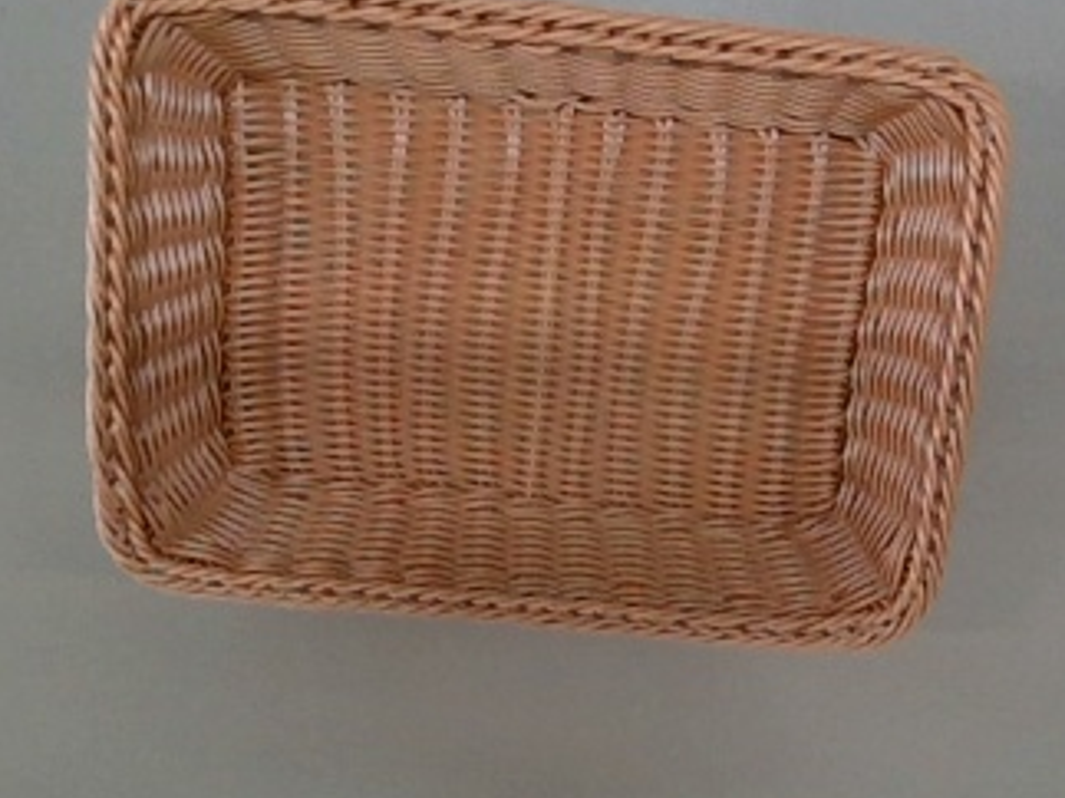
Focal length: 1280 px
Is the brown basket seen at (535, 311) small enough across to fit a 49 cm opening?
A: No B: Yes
B
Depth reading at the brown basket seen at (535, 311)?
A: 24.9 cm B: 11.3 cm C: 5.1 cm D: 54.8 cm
D
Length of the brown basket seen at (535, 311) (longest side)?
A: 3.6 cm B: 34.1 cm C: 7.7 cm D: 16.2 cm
B
